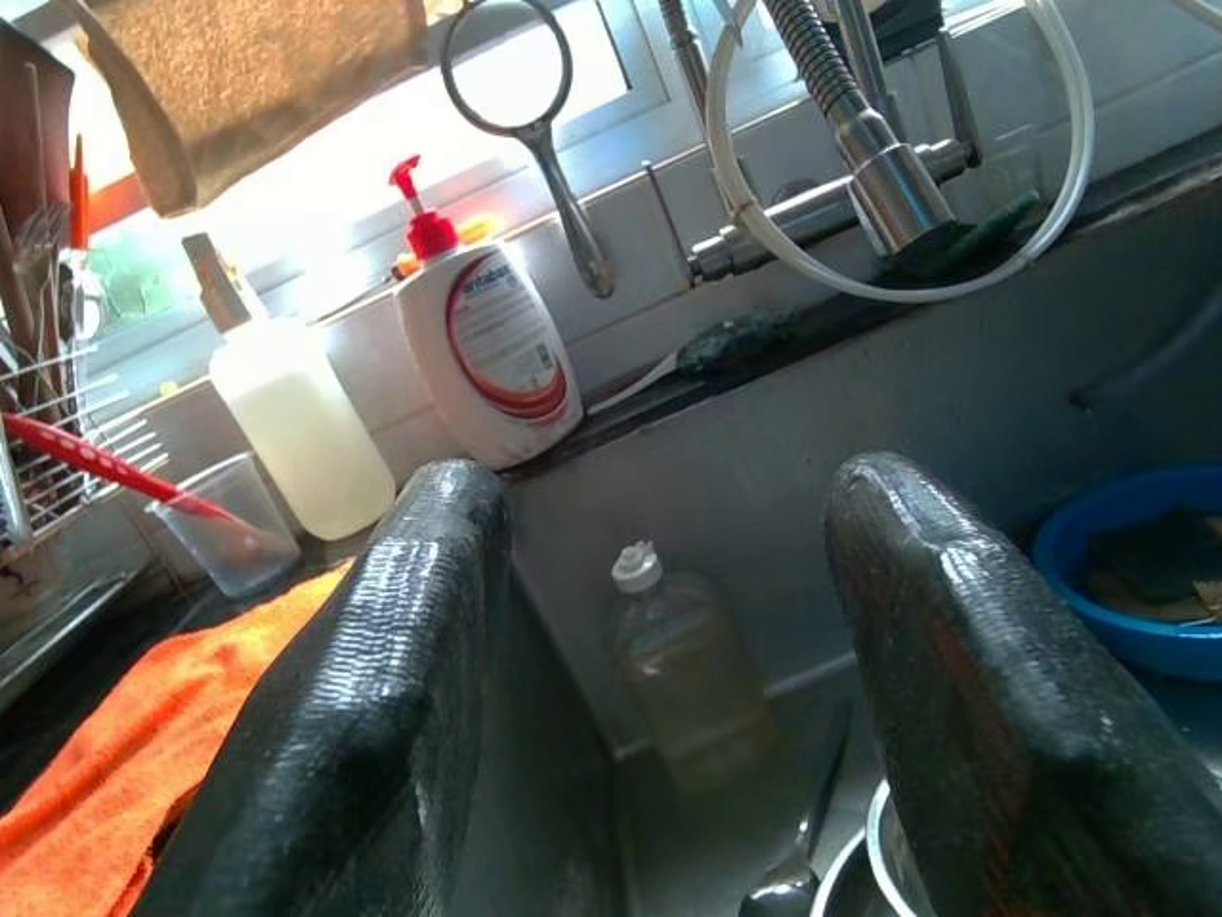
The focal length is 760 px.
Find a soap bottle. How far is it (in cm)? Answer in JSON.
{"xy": [273, 377], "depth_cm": 46.5}
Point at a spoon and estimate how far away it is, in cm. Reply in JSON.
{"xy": [787, 889], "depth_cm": 38.4}
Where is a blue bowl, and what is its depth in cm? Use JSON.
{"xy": [1177, 650], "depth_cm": 38.2}
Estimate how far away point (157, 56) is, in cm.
44.0
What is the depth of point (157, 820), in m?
0.253
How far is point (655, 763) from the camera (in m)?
0.514
